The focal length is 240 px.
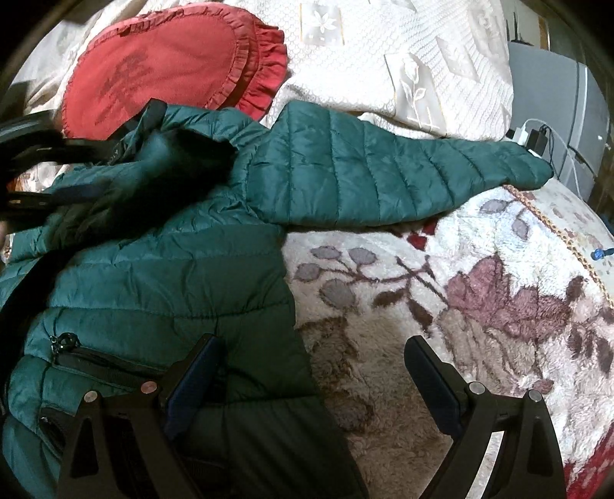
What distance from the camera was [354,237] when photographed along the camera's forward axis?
0.225 meters

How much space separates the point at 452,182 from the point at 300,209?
6.81 inches

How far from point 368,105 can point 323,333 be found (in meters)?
0.314

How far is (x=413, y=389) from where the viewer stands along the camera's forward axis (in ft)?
0.356

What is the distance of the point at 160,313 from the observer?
10.2 cm

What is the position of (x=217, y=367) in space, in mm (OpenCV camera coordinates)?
(-42, 43, 96)

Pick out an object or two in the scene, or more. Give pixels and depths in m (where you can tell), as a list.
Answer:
- zipped pocket (96,361)
- white knitted cover (422,58)
- red frilled cushion (169,69)
- dark green quilted puffer jacket (161,276): 0.121 m
- floral blanket (480,307): 0.169 m

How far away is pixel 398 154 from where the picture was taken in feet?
0.857

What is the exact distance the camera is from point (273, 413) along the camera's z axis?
8.3 centimetres

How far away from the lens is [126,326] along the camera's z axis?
9.2 cm

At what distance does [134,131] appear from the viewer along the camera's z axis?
8.66 inches

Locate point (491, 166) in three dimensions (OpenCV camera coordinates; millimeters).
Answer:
(217, -126, 200)

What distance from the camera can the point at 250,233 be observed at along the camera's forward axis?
0.580 feet

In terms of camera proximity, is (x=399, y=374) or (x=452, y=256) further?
(x=452, y=256)

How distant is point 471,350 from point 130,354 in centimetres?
20.5

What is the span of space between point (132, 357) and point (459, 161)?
1.131 feet

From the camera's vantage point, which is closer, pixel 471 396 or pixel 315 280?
pixel 471 396
